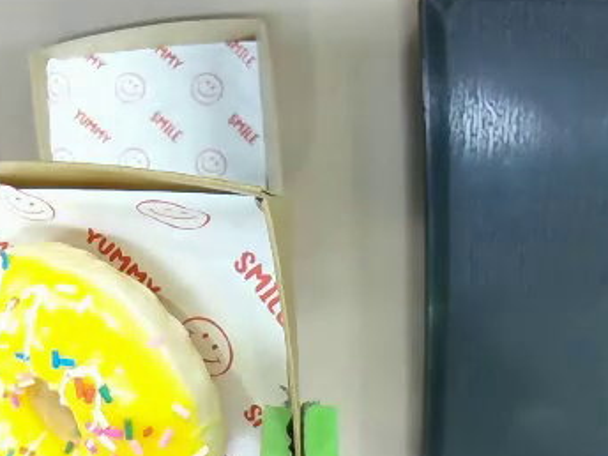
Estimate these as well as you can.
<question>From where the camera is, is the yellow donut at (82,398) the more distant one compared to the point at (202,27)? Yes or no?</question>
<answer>no</answer>
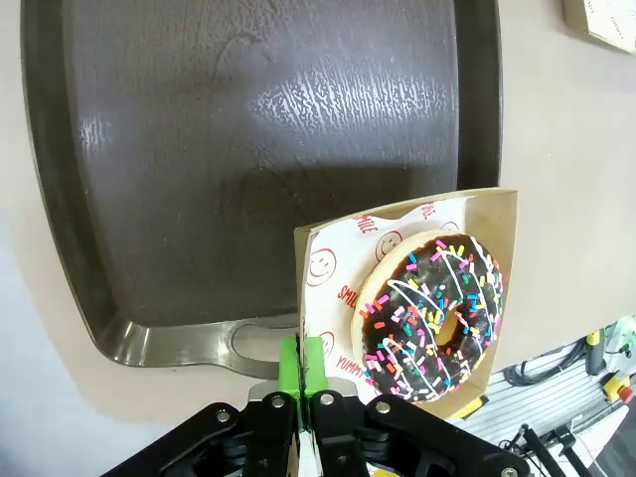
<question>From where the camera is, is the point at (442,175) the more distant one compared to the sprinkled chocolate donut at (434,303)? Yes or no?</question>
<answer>yes</answer>
